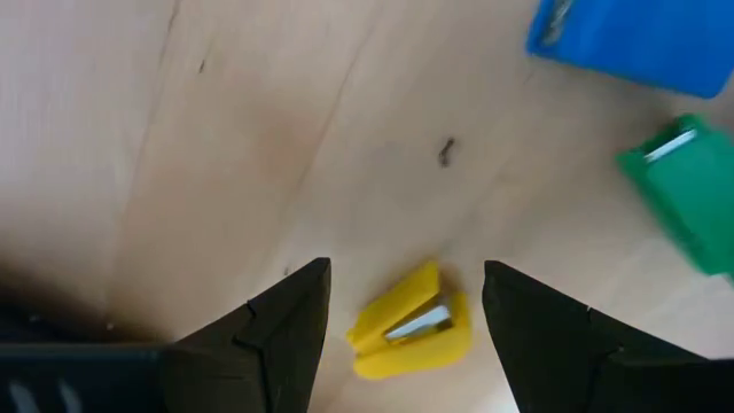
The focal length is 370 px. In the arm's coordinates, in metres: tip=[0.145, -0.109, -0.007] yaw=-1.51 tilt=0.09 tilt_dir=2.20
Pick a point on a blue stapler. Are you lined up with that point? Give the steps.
Blue stapler: at (642, 41)
Spot straight below the gripper: (404, 262)
Error right in the picture ~ 0.043 m
Error up in the picture ~ 0.063 m
Picture right, in the arm's axes = (cos(yaw), sin(yaw)) = (cos(-1.51), sin(-1.51)) = (0.061, -0.998)
Picture up, in the arm's axes = (-sin(yaw), cos(yaw)) = (0.998, 0.061)
Move = error right * picture right + error up * picture up = 0.043 * (0.061, -0.998) + 0.063 * (0.998, 0.061) = (0.065, -0.039) m
Target = tip + move = (0.145, -0.109) + (0.065, -0.039) = (0.210, -0.148) m
Length of the move = sqrt(0.065**2 + (-0.039)**2) = 0.076 m
Lined up (within 0.02 m)? 0.076 >= 0.02, so no
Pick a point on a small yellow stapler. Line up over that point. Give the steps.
Small yellow stapler: at (410, 325)
Spot straight below the gripper: (404, 262)
Error right in the picture ~ 0.002 m
Error up in the picture ~ -0.020 m
Picture right, in the arm's axes = (cos(yaw), sin(yaw)) = (cos(-1.51), sin(-1.51)) = (0.061, -0.998)
Picture up, in the arm's axes = (-sin(yaw), cos(yaw)) = (0.998, 0.061)
Move = error right * picture right + error up * picture up = 0.002 * (0.061, -0.998) + (-0.020) * (0.998, 0.061) = (-0.020, -0.003) m
Target = tip + move = (0.145, -0.109) + (-0.020, -0.003) = (0.125, -0.112) m
Length of the move = sqrt((-0.020)**2 + (-0.003)**2) = 0.02022 m
Lined up to begin with (within 0.02 m)? 0.02022 >= 0.02, so no
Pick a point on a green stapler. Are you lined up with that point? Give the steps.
Green stapler: at (685, 196)
Spot straight below the gripper: (404, 262)
Error right in the picture ~ 0.063 m
Error up in the picture ~ 0.029 m
Picture right, in the arm's axes = (cos(yaw), sin(yaw)) = (cos(-1.51), sin(-1.51)) = (0.061, -0.998)
Picture up, in the arm's axes = (-sin(yaw), cos(yaw)) = (0.998, 0.061)
Move = error right * picture right + error up * picture up = 0.063 * (0.061, -0.998) + 0.029 * (0.998, 0.061) = (0.033, -0.061) m
Target = tip + move = (0.145, -0.109) + (0.033, -0.061) = (0.178, -0.170) m
Length of the move = sqrt(0.033**2 + (-0.061)**2) = 0.069 m
Lined up (within 0.02 m)? 0.069 >= 0.02, so no
